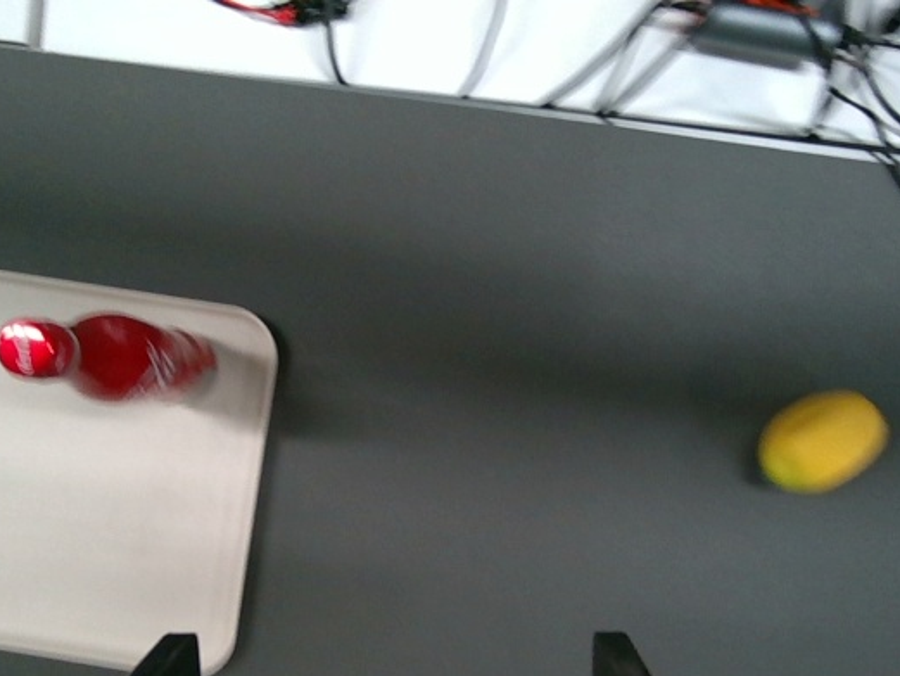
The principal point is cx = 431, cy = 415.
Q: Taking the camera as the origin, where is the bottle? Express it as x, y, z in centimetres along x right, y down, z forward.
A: -16.8, -3.2, 35.1
